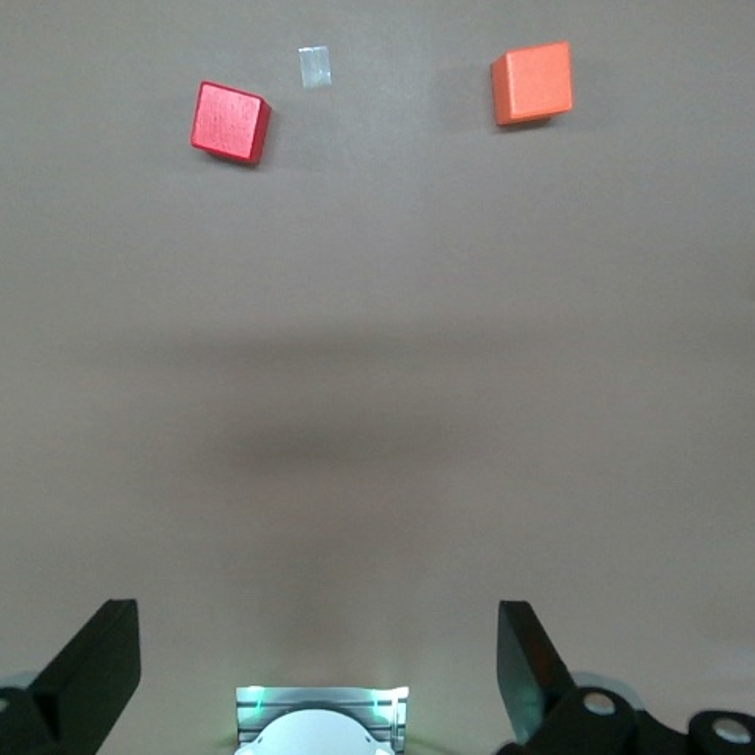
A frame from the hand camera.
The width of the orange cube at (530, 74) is 6.0 cm.
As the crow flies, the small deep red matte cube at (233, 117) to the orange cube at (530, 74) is 23.3 cm.
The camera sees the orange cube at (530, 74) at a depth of 46.9 cm.
